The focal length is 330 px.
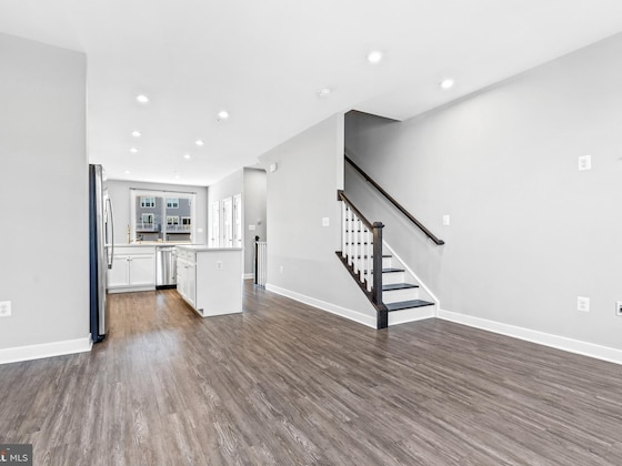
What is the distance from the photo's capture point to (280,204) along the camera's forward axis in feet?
19.7

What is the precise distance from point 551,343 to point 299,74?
3.62m

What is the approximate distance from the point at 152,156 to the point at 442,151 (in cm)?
561

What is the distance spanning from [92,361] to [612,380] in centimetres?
408

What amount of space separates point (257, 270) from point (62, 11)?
541 cm

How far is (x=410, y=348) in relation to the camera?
3092 millimetres

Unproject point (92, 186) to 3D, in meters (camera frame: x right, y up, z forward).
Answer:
(-2.17, 0.46, 3.26)

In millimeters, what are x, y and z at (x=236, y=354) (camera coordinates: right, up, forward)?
(-677, -1097, 2961)

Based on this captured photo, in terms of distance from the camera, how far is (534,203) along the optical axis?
329 cm

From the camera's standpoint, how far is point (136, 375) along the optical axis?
2.50 metres

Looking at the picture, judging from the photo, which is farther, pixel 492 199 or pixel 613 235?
pixel 492 199

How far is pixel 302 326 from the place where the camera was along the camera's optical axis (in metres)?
3.86

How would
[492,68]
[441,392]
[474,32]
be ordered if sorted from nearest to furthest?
[441,392], [474,32], [492,68]

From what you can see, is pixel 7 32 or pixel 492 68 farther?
pixel 492 68

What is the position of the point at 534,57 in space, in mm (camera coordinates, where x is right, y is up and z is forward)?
(2095, 1649, 3070)

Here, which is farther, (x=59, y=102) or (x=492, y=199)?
(x=492, y=199)

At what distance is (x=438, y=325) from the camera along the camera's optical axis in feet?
12.7

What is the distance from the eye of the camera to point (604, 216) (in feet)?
9.25

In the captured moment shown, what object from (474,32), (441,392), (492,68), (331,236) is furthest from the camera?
(331,236)

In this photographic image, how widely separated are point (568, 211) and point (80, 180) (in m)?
4.52

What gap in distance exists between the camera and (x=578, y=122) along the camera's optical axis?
2.98 meters

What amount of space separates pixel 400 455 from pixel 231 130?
4.76 metres

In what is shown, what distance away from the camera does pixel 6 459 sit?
1.57 metres
